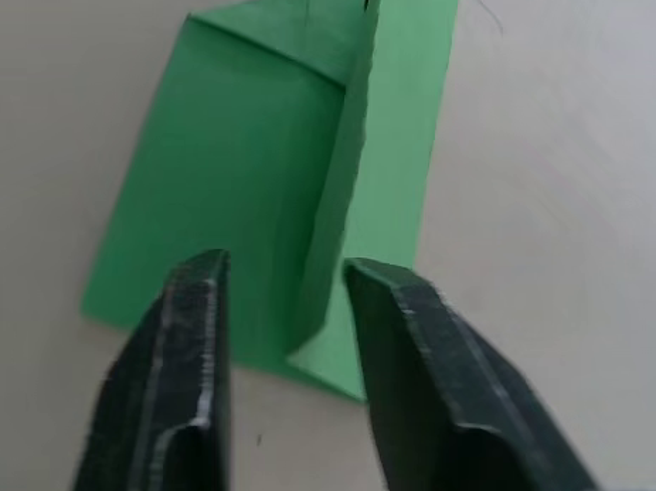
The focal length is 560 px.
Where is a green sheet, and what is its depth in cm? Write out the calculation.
Pixel: (286, 143)
Opposite edges: (157, 92), (425, 174)
Size in pixels = √((425 - 157)² + (174 - 92)²) = 280 px
Real size ≈ 6.7 cm
Distance = focal length · real size / size in pixels = 560 · 6.7 / 280 = 13.4 cm
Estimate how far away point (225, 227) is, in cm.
11.9
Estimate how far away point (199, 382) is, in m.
0.06
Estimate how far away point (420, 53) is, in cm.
14.1
